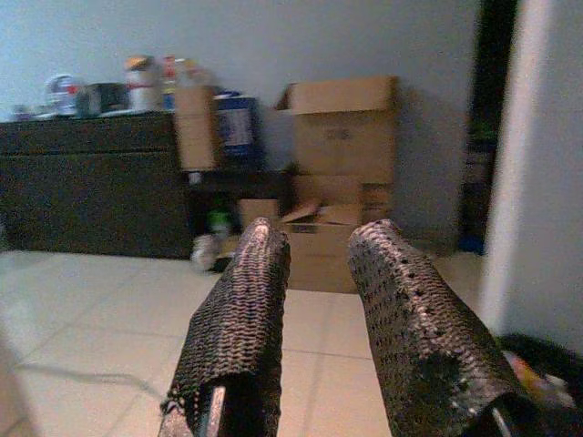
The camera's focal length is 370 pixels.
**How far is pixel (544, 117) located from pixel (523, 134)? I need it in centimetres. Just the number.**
5.2

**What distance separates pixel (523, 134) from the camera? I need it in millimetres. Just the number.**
868

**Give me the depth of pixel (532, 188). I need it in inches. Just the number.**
33.9

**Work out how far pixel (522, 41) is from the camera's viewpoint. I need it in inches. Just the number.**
35.7

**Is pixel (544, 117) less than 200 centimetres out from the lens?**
yep

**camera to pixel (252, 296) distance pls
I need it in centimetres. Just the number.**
6.4

